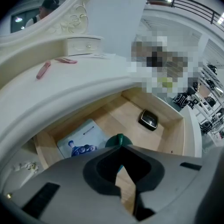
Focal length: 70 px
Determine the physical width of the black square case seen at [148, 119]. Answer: 0.073 metres
